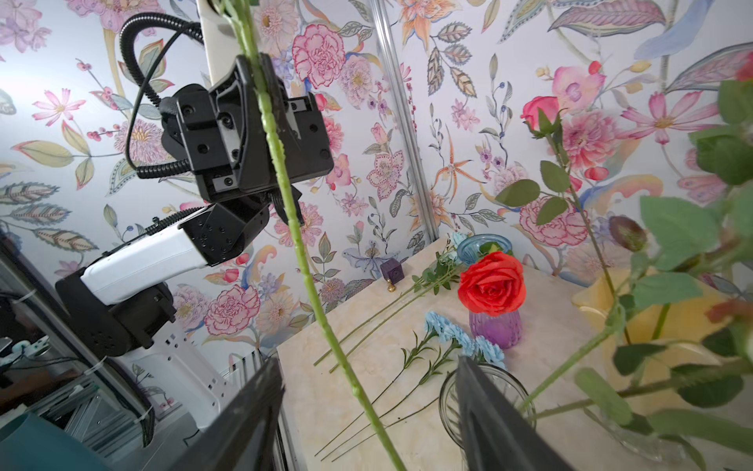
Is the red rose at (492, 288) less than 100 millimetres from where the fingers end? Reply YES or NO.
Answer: NO
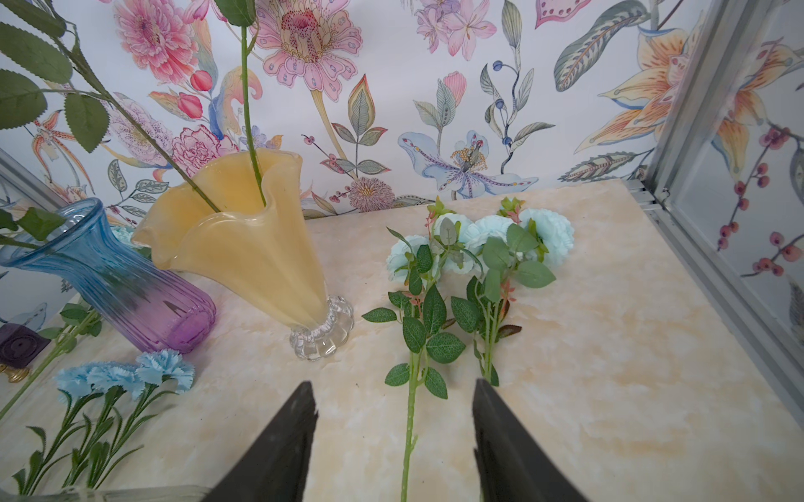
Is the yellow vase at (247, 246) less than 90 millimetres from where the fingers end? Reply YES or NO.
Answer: NO
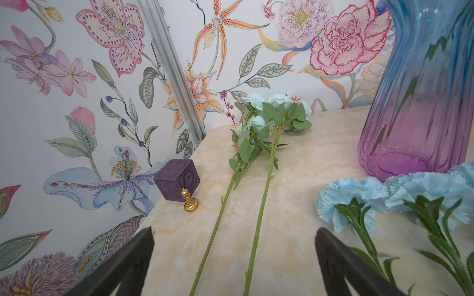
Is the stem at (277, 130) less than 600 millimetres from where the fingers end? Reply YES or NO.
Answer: YES
